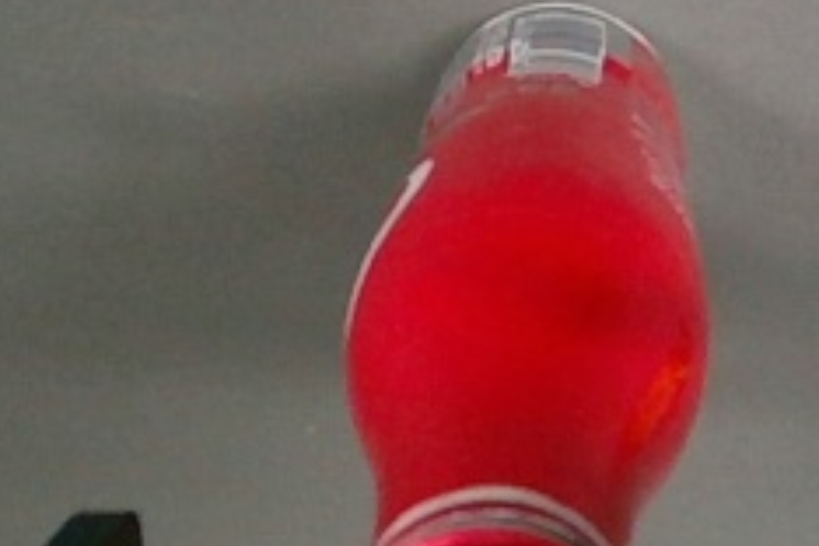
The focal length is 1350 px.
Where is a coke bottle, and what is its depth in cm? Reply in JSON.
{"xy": [519, 411], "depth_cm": 14.4}
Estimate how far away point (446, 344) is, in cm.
15.5
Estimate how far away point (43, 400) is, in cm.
31.2
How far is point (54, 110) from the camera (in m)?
0.29
